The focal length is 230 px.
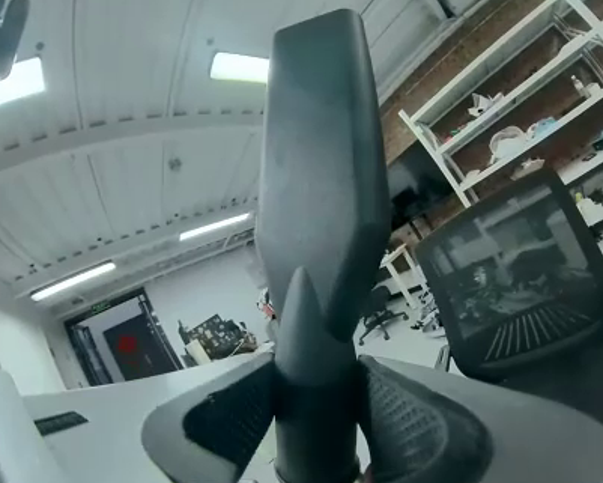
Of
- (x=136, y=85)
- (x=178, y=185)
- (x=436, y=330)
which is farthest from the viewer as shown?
(x=178, y=185)

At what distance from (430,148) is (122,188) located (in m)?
3.418

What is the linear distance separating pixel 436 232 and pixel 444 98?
2.140m

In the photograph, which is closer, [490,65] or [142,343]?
[490,65]

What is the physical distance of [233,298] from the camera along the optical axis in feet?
17.420

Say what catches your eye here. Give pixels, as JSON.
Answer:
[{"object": "dark grey nozzle", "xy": [319, 203]}]

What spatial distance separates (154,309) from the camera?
437.7cm

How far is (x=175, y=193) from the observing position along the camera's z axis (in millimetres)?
2990

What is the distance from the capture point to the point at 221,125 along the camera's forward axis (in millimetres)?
2144

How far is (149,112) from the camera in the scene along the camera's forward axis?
5.545ft

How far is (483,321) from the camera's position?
1.730 feet

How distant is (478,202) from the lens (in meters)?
0.574

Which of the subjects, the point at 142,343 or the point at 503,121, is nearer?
the point at 503,121

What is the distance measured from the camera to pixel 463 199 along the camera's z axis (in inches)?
75.99

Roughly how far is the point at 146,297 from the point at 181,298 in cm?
76.0

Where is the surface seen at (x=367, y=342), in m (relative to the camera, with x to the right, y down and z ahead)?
(0.833, 1.290, 2.683)

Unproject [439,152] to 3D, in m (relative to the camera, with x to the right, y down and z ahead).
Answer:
(1.388, -0.910, 1.988)

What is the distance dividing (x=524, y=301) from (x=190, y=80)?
2.537 metres
